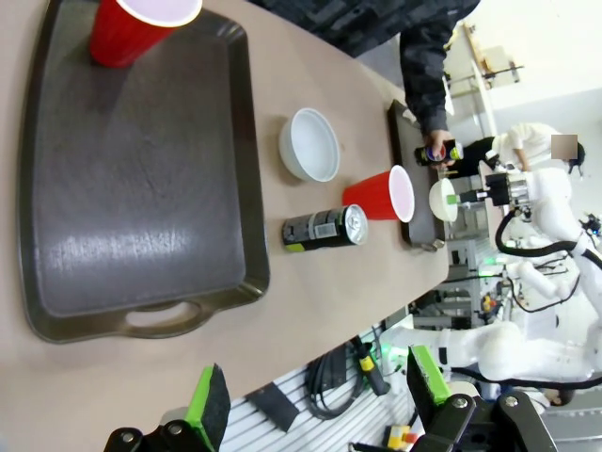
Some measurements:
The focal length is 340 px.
Can you tell how far point x=463, y=115 is from the camera? Use a full sentence.
The z-distance from the camera to point x=463, y=115 is 379.5 cm.
depth of point x=134, y=173
Use a full sentence.
Measured from the camera, point x=134, y=173 is 32.9 cm away.
What's the depth to point x=44, y=321? Use a full sentence.
Point x=44, y=321 has a depth from the camera of 24.1 cm.
Given point x=473, y=246 and point x=353, y=120, return the one farther from the camera. Use a full sentence.
In this photo, of point x=473, y=246 and point x=353, y=120, the more distant one is point x=473, y=246.
Please give distance of point x=44, y=321 from point x=353, y=120. Use a full sentence.
Point x=44, y=321 and point x=353, y=120 are 65.2 cm apart.
does point x=206, y=135 sit closer to the lens than point x=522, y=51 does
yes
Between point x=206, y=135 and point x=134, y=173, how far is it? Use a full sentence.
distance from point x=134, y=173 to point x=206, y=135 is roughly 11.3 cm
